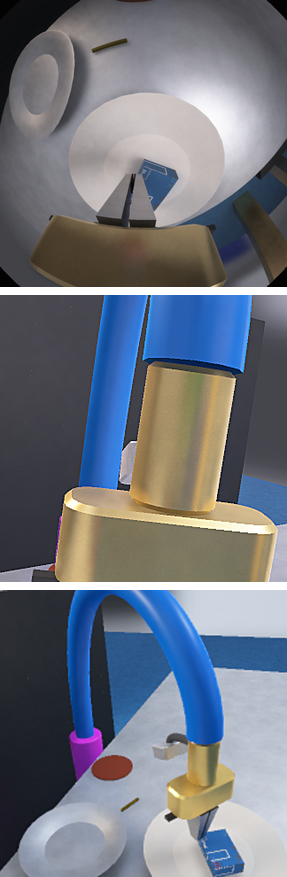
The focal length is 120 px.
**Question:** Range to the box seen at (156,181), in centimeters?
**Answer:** about 14.7 cm

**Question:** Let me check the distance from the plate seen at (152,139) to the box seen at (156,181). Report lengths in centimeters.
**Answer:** about 5.5 cm

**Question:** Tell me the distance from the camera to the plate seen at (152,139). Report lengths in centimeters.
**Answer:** about 15.2 cm

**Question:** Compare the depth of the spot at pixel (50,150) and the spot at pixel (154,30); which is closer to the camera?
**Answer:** the spot at pixel (154,30)

